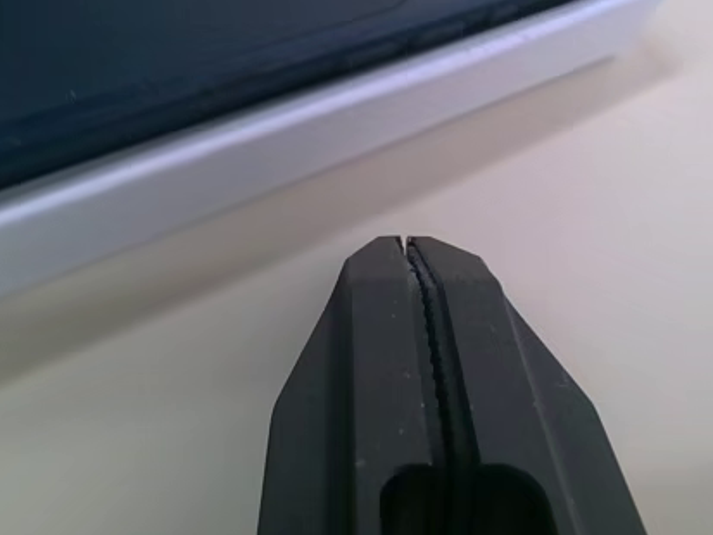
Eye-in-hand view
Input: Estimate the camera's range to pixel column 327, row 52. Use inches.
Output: Around 3.8 in.
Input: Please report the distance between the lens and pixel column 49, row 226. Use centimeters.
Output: It's roughly 8.4 cm from the lens.
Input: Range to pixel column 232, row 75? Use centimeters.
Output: Depth: 9.0 cm.
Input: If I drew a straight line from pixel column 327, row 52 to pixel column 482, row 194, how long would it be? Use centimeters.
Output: Close to 4.3 cm.
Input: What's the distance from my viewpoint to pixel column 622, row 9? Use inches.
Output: Somewhere near 5.0 in.
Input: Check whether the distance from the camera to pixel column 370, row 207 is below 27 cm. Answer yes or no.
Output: Yes.
